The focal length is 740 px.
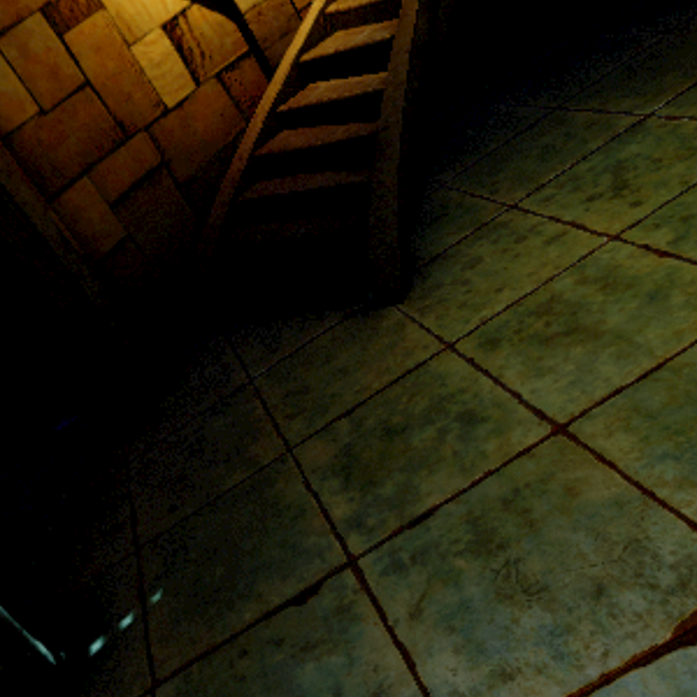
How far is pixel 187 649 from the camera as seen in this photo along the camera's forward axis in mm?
3460

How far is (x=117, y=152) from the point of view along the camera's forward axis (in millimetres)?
6593

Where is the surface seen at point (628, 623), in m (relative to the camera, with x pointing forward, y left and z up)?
(2.65, -0.91, -0.94)

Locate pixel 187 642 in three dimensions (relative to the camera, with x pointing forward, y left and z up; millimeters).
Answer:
(3500, 799, -1451)

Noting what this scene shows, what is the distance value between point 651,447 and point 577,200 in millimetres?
2432

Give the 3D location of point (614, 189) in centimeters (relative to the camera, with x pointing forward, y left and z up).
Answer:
(514, -163, 99)

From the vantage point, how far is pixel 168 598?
3.83 m

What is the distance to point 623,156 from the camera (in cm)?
545

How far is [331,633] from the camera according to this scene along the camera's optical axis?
3.16 metres

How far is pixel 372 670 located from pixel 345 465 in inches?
52.0

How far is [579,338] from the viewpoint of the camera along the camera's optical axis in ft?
13.3

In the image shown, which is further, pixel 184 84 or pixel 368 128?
pixel 184 84

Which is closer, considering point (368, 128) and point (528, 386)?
point (528, 386)

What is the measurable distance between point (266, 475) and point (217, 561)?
2.09 feet

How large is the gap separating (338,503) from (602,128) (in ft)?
12.2

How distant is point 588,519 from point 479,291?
2091mm

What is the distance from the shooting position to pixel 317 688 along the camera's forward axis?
2958mm

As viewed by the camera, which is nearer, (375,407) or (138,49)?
(375,407)

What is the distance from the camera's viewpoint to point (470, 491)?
3496 millimetres

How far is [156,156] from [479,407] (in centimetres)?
437

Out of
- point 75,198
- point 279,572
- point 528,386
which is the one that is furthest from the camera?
point 75,198

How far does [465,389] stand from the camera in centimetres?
414

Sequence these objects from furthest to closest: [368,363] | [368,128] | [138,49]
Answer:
1. [138,49]
2. [368,128]
3. [368,363]
